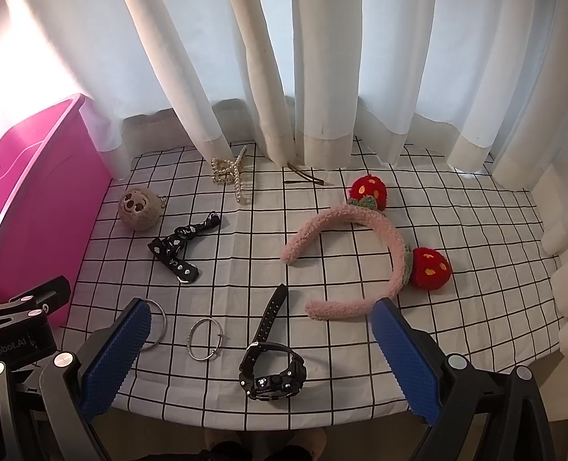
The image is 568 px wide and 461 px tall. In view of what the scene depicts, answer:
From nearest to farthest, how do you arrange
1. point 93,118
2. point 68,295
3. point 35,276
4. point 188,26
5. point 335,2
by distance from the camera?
1. point 68,295
2. point 335,2
3. point 35,276
4. point 188,26
5. point 93,118

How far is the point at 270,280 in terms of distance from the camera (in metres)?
0.339

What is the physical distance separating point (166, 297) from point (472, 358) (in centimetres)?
40.8

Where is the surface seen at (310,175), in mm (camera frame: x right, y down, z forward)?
(40, -84, 417)

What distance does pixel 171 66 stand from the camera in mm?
276

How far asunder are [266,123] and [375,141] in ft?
0.633

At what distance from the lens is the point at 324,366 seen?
0.280 meters

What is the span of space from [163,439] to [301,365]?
0.928 metres

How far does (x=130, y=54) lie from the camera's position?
0.322 metres

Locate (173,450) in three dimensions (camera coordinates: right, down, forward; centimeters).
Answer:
(-38.4, 81.6, 71.4)

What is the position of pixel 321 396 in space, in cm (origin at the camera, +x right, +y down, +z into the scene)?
(4.4, 18.0, 26.0)

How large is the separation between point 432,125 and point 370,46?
18.5 cm

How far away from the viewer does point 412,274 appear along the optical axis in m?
0.310

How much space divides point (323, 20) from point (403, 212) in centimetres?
28.6

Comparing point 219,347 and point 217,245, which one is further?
point 217,245

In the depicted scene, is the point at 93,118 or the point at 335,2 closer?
the point at 335,2

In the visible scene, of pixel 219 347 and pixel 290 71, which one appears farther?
pixel 290 71

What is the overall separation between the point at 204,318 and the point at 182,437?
832mm

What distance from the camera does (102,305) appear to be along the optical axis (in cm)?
31.5

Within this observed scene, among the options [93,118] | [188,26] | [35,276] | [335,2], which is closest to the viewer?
[335,2]

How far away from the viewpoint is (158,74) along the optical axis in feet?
0.960

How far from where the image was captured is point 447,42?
289 millimetres

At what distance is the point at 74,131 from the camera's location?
30.8 centimetres
